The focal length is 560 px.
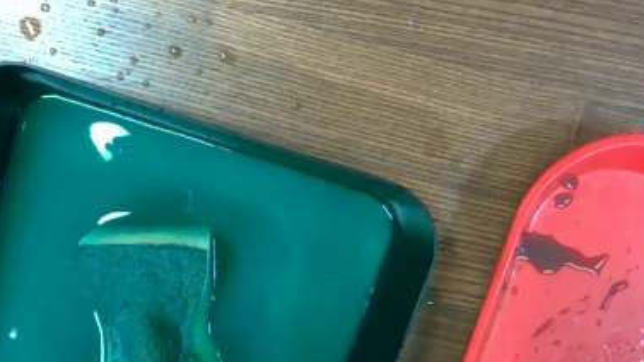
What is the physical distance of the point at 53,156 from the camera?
0.760 feet

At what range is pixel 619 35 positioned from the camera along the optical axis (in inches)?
9.88

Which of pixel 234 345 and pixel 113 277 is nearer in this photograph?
pixel 113 277

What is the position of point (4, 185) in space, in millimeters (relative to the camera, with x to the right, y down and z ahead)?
(-140, 2, 230)

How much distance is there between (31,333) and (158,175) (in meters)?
0.096

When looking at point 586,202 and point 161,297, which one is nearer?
point 161,297

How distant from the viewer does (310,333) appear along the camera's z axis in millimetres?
246

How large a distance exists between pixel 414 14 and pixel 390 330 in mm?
132

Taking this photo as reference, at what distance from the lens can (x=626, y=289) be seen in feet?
0.839

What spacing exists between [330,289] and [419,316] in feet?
0.140

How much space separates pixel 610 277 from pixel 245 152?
0.169m

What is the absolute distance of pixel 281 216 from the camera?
24.1 centimetres

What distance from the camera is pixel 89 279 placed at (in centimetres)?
20.6

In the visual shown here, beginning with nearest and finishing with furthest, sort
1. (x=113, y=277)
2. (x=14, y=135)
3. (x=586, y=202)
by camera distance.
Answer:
(x=113, y=277)
(x=14, y=135)
(x=586, y=202)

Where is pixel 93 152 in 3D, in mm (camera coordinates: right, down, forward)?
(-100, -12, 233)

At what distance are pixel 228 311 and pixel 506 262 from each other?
12.1cm

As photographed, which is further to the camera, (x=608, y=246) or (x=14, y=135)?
(x=608, y=246)

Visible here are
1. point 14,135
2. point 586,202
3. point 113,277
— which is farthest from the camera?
point 586,202

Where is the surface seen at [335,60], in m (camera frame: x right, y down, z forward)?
(0.005, -0.051, 0.242)

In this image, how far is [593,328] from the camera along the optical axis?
25.6cm

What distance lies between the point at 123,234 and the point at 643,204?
221 millimetres

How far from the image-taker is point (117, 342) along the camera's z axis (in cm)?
21.0

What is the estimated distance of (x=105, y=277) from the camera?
0.678 ft
